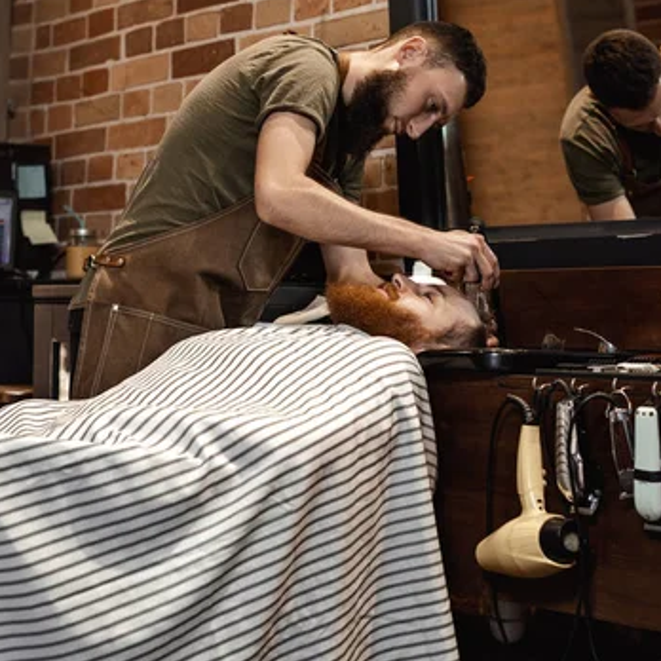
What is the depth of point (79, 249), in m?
3.593
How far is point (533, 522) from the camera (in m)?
1.792
